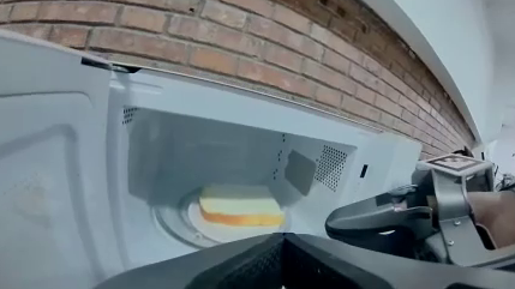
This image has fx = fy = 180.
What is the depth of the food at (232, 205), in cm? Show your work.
True span ~ 13.2 cm
Edges: (199, 205), (279, 205)
Span in the image = 279 - 199 = 80 px
Distance from the camera = focal length * true span / span in the image = 180 * 13.2 / 80 = 29.7 cm
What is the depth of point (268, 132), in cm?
46.9
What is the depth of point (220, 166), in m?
0.429
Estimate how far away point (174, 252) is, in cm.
19.4
